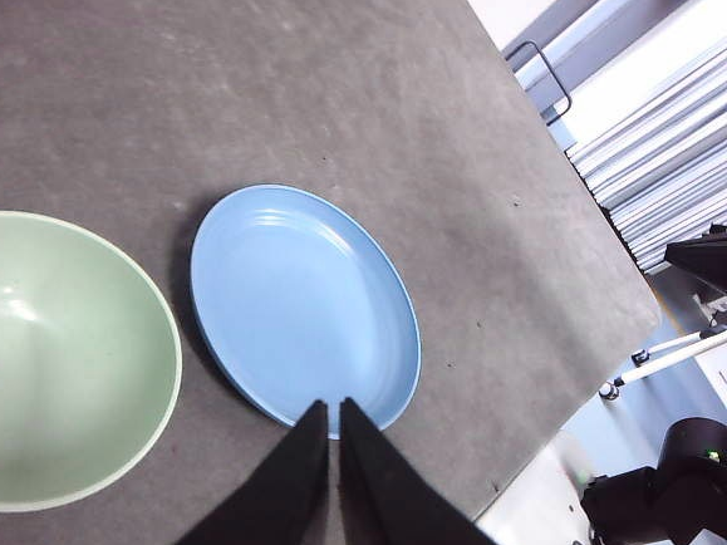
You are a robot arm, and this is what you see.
1. For a two-finger grasp, how wide is the plate?
A: 10 cm B: 19 cm
B
2. Okay, the bowl versus the plate: which one's closer to the camera?
A: the bowl B: the plate
A
3. Can you estimate how far the bowl located at column 30, row 356 is from the plate located at column 301, row 304?
A: 28 cm B: 13 cm C: 19 cm
C
